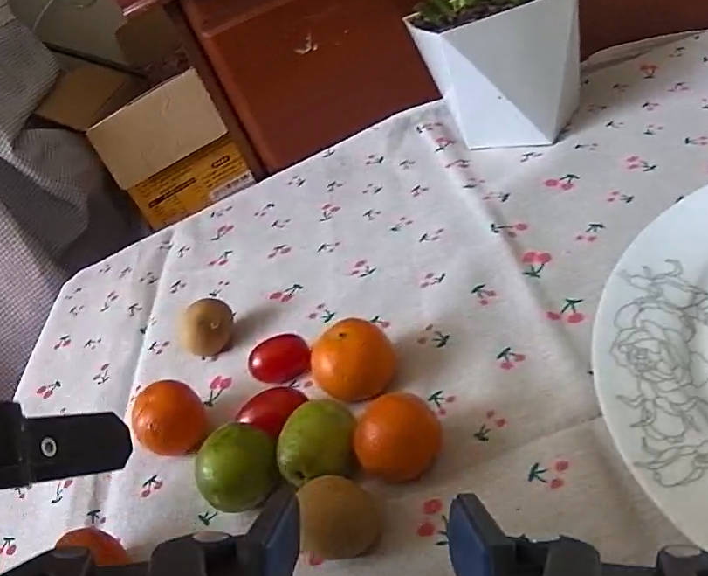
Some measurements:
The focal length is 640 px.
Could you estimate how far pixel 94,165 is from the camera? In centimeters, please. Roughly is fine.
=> Approx. 57 cm
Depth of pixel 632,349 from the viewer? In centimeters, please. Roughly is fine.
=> Approx. 20 cm
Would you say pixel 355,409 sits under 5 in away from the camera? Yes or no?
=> No
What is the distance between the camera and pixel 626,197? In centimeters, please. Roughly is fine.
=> Approx. 29 cm
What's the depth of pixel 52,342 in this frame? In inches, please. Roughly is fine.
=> Approx. 15 in
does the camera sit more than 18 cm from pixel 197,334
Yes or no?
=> Yes
